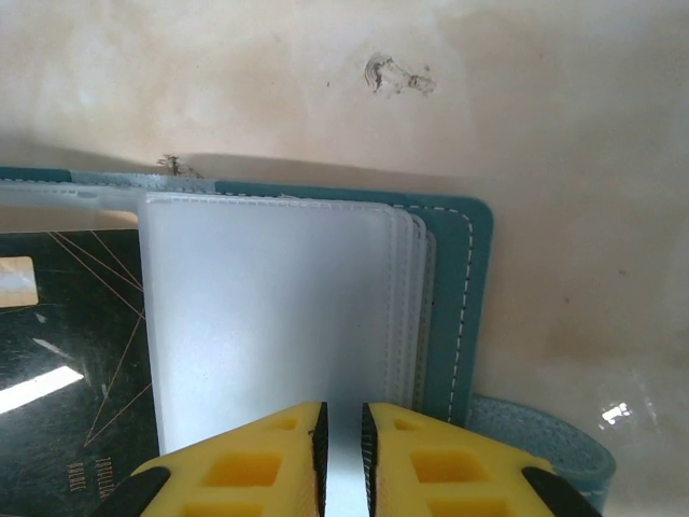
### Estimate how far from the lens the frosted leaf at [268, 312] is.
I'd estimate 9.2 centimetres.

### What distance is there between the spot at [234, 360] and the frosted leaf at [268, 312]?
1.5 centimetres

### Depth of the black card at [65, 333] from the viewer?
Close to 9.6 centimetres.

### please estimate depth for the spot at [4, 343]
Its depth is about 9.3 centimetres.

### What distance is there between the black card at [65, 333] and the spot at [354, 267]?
They're about 6.8 centimetres apart.

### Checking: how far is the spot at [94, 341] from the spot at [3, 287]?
About 2.1 centimetres, straight-line.

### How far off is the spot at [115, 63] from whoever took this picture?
10.0 centimetres or so.

